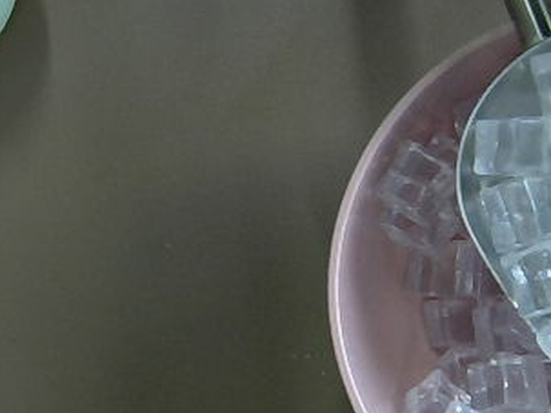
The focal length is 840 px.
What's the range from the camera to pixel (317,262) in cm? A rough figure will do. 38 cm.
Report the point-to-point distance between pixel (246,221) and pixel (380,288). Report lengths in cm. A rough figure will do. 8 cm.
how far away is pixel (246,221) from the camera in this shot
Report lengths in cm. A rough figure will do. 39 cm.
From where this photo was taken, how far away is pixel (446,48) in cm? A rough figure will do. 39 cm.
Give me the range from the camera to pixel (380,288). Report lengths in cm. A rough figure will do. 35 cm.
Along the viewing direction, how far away is pixel (177,128) in cm? A rough figure will do. 40 cm.
What's the z-distance of pixel (50,191) from the camera in cm? A rough figure will do. 40 cm.
What depth does the camera see pixel (0,26) at in cm? A rough figure will do. 41 cm.
